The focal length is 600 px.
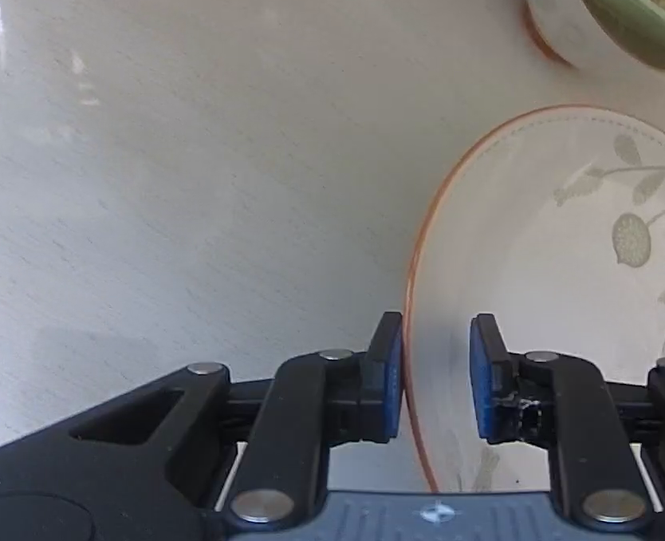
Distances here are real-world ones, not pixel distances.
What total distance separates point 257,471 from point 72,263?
0.549 feet

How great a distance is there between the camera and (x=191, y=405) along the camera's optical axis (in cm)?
8.9

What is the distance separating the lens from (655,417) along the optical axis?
0.086 meters

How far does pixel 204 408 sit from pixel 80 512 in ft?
0.101

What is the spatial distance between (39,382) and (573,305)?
19.7cm

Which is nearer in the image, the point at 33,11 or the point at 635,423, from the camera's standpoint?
the point at 635,423

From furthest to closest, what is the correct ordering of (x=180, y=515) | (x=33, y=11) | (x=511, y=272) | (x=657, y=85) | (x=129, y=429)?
1. (x=657, y=85)
2. (x=33, y=11)
3. (x=511, y=272)
4. (x=129, y=429)
5. (x=180, y=515)

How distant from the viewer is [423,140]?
278mm

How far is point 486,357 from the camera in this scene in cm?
11.7

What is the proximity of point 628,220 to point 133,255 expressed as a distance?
18.7 cm

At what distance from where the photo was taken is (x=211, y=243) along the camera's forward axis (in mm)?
234

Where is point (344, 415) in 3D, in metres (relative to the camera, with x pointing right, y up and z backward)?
(0.001, -0.025, -0.104)

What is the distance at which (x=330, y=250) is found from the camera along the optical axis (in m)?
0.252

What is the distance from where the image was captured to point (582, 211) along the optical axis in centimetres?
19.8

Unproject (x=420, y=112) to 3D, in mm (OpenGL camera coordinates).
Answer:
(42, 76, -280)

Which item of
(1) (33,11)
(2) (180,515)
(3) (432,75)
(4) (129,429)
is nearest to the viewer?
(2) (180,515)

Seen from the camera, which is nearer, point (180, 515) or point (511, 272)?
point (180, 515)

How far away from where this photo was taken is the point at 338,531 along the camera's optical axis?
0.200ft

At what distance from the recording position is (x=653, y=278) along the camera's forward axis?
205mm

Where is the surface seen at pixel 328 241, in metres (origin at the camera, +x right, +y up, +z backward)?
(-0.002, 0.012, -0.252)

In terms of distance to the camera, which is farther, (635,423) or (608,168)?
(608,168)

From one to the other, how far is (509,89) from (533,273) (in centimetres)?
15.0

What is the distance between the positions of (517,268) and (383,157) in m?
0.099
